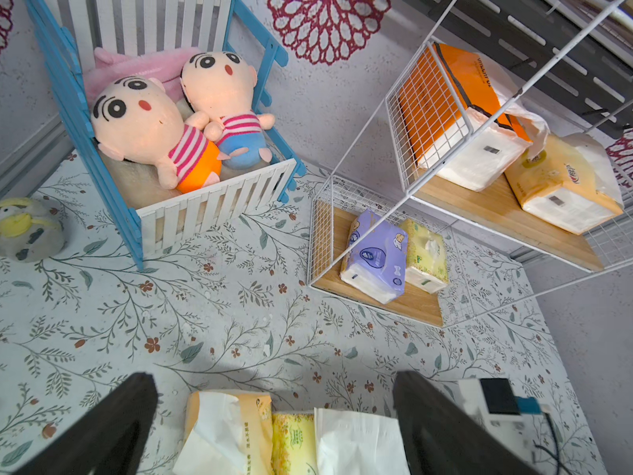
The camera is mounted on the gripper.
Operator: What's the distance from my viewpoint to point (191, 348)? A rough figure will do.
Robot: about 33 cm
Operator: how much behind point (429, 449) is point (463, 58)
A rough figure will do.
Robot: about 25 cm
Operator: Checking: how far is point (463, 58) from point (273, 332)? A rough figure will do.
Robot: about 41 cm
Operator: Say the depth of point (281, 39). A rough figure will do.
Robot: about 50 cm
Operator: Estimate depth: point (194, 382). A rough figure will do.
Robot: about 32 cm
